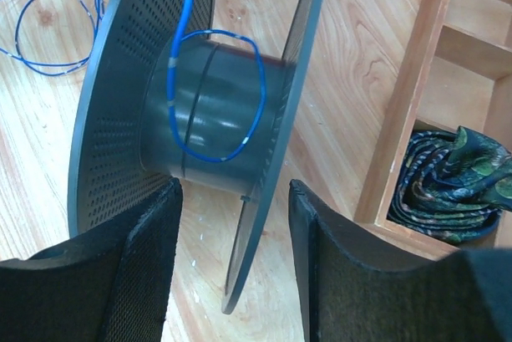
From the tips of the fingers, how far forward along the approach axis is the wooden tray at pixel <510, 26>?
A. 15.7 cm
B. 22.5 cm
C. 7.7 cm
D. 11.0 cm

B. 22.5 cm

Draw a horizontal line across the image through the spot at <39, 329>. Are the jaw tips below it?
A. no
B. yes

A. no

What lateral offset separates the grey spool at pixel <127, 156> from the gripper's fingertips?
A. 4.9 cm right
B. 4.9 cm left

B. 4.9 cm left

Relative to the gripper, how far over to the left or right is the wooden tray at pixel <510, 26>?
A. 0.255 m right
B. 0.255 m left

A. 0.255 m right

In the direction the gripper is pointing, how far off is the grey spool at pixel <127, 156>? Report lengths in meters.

0.017 m

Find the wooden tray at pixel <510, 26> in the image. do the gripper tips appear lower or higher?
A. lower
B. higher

A. lower

